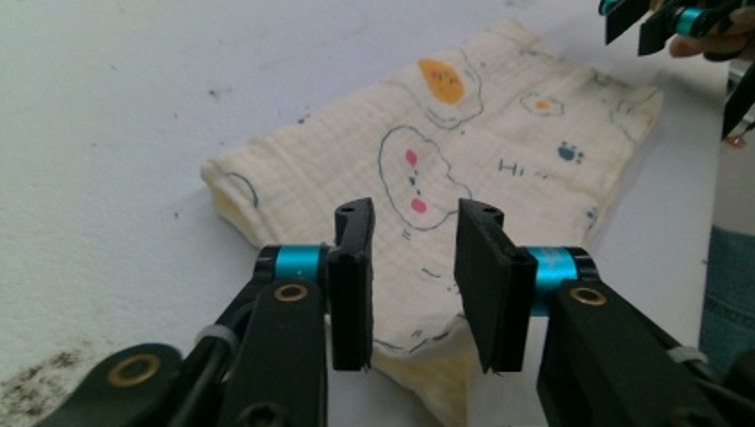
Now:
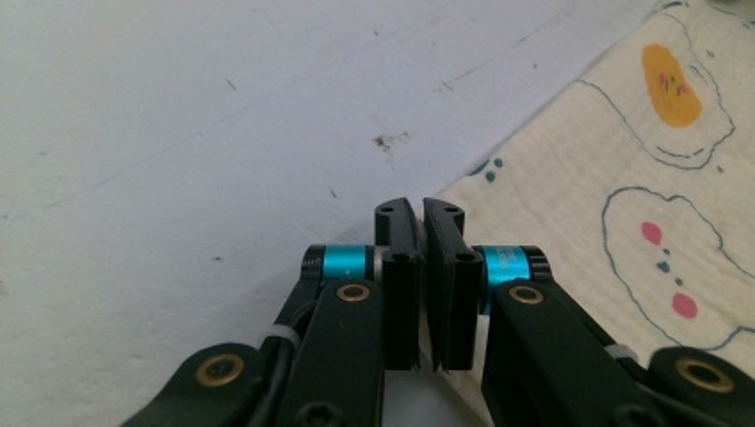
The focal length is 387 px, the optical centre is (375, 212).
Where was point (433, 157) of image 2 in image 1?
[249, 100]
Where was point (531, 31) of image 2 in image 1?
[336, 42]
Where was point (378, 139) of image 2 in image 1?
[210, 91]
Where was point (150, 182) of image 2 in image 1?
[50, 112]
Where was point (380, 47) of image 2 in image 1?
[223, 49]
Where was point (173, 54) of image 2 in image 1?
[73, 53]
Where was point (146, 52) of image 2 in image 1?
[53, 52]
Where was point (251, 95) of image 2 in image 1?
[127, 72]
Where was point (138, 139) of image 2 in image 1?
[43, 92]
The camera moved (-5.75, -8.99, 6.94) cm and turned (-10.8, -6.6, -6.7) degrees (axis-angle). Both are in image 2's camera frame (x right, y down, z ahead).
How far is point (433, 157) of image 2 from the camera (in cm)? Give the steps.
Same point in image 1: (249, 100)
Lens distortion: small
With the camera's turn undone = (249, 100) rotated by (10.8, 6.6, 6.7) degrees = (308, 8)
Disparity in y = 8 - 157 = -149 px
Pixels from centre = 8 - 212 = -204 px
Depth = (focal length * move down - pixels from centre * move ahead) / disparity = (387 * (-8.99) - (-204) * 6.94) / (-149) = (-3479.13 - (-1415.76)) / (-149) = -2063.37 / (-149) = 13.8 cm
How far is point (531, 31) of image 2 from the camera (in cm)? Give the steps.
Same point in image 1: (336, 42)
Lens distortion: small
With the camera's turn undone = (336, 42) rotated by (10.8, 6.6, 6.7) degrees = (406, -55)
Disparity in x = 406 - 531 = -125 px
Pixels from centre = 406 - 375 = 31 px
Depth = (focal length * move right - pixels from centre * move ahead) / disparity = (387 * (-5.75) - 31 * 6.94) / (-125) = (-2225.25 - 215.14) / (-125) = -2440.39 / (-125) = 19.5 cm
